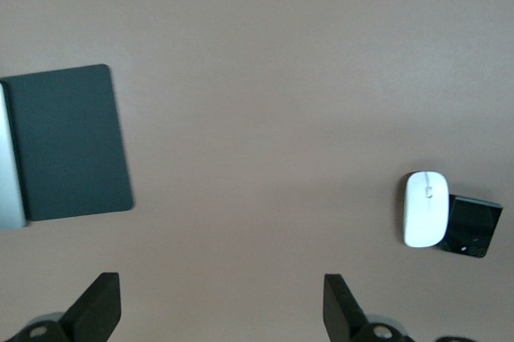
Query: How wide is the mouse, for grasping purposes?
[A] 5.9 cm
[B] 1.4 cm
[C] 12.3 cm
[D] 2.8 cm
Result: [A]
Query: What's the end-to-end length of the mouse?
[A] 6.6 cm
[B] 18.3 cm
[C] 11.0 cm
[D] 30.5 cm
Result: [C]
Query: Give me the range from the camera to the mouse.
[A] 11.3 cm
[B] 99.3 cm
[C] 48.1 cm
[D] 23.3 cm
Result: [C]
